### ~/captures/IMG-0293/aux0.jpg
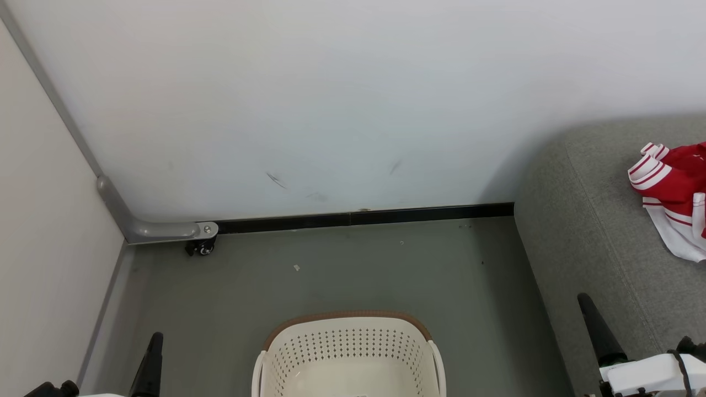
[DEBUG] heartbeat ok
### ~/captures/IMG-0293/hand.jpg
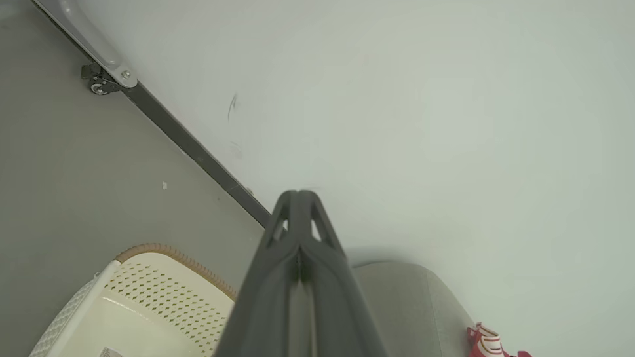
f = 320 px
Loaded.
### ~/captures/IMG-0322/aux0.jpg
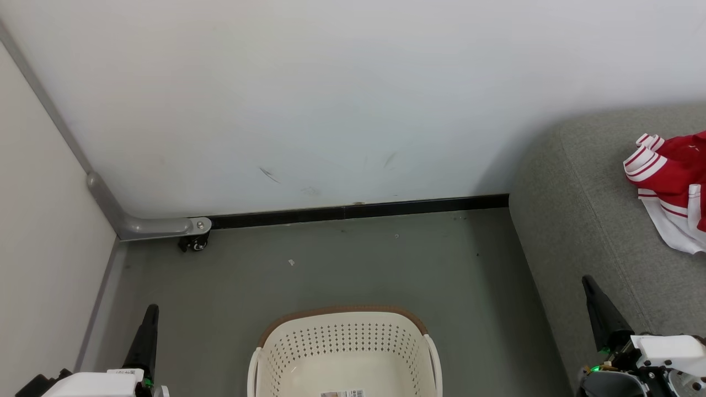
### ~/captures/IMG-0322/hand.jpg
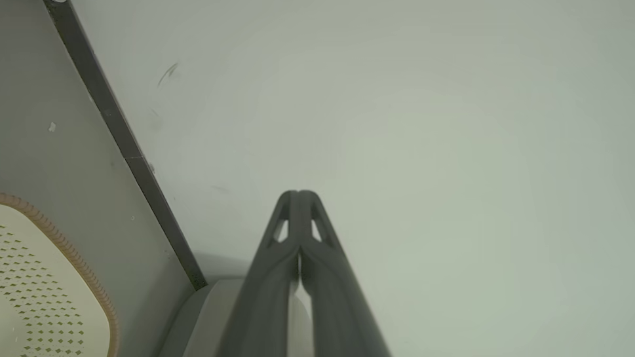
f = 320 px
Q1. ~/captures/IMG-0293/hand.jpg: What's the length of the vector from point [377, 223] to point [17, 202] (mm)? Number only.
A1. 663

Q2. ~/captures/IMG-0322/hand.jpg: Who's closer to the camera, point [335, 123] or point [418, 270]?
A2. point [335, 123]

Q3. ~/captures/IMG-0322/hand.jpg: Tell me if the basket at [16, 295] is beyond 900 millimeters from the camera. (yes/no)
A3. no

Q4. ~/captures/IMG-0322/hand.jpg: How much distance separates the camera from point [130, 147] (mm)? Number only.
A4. 622

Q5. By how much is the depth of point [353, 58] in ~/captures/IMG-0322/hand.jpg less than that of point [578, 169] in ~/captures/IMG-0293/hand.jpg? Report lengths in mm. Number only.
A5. 121

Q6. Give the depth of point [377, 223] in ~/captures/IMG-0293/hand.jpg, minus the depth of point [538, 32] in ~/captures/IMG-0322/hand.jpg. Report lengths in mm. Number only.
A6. 321

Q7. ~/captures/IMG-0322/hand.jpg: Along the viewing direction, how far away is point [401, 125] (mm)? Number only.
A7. 567

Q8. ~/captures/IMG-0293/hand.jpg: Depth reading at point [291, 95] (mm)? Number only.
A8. 580

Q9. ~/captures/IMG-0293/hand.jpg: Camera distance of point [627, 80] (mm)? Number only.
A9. 496

